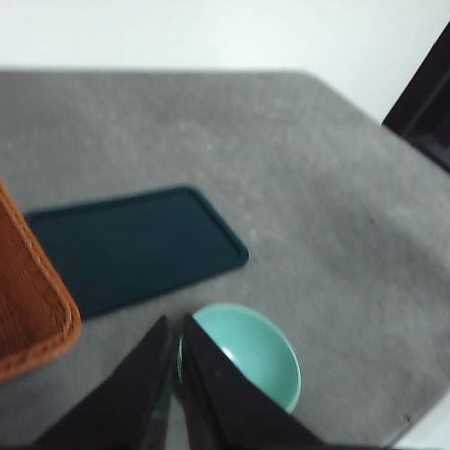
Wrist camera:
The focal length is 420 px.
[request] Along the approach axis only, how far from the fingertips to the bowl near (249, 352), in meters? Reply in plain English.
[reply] The forward offset of the bowl near (249, 352) from the gripper's fingertips along the approach axis is 0.268 m.
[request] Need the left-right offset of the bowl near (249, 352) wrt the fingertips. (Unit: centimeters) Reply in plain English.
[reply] Measured sideways from the fingers, the position of the bowl near (249, 352) is 7.6 cm right.
